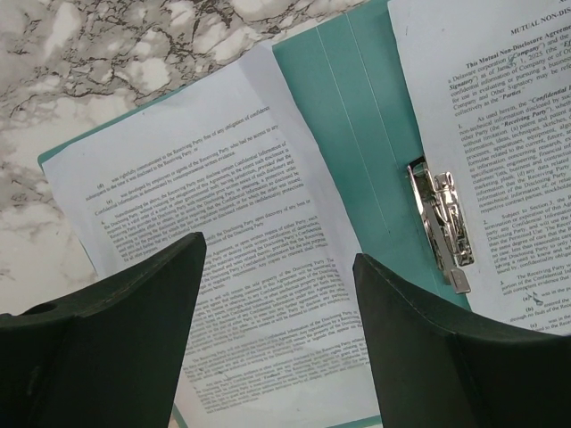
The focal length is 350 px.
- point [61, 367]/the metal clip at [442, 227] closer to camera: point [61, 367]
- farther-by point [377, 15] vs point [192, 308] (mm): 73
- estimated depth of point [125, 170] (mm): 262
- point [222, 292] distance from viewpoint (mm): 279
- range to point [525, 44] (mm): 211
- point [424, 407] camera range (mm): 76
